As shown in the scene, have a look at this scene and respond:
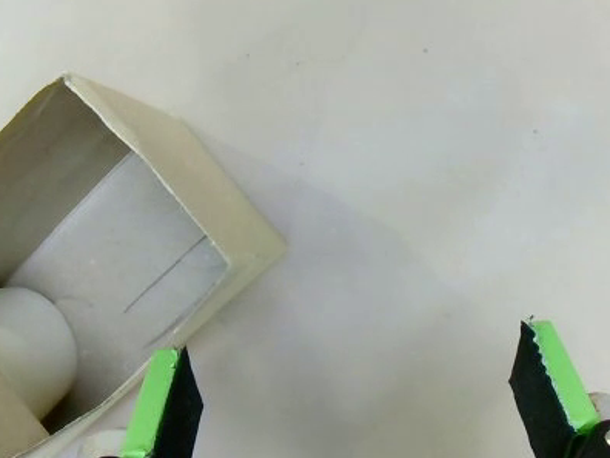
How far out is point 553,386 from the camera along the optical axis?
113 mm

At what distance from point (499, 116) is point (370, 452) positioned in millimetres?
160

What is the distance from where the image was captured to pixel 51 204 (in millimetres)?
241

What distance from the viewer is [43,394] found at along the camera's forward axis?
0.227m

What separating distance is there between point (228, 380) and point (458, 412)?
0.342ft

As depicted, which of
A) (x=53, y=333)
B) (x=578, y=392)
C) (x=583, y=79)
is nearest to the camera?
(x=578, y=392)

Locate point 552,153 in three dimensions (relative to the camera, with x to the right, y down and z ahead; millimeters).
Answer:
(108, -33, 227)

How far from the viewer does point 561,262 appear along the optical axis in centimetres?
22.5

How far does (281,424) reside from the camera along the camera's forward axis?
24.4 cm

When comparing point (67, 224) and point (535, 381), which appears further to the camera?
point (67, 224)

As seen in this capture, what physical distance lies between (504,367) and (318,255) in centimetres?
9.6

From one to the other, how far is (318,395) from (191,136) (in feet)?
0.427

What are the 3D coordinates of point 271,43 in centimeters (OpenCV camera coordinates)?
(-1.6, -8.5, 24.9)

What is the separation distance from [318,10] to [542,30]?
0.344ft

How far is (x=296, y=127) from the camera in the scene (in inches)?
9.70

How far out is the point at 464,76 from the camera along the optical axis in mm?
234

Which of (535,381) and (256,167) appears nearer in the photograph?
(535,381)

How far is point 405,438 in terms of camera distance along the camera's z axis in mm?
235

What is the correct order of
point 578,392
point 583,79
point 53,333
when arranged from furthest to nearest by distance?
point 53,333 → point 583,79 → point 578,392

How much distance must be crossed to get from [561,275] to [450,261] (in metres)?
0.050

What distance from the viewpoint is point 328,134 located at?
244 mm

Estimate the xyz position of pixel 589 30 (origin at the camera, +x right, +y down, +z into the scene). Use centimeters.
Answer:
(13.1, -9.2, 22.5)
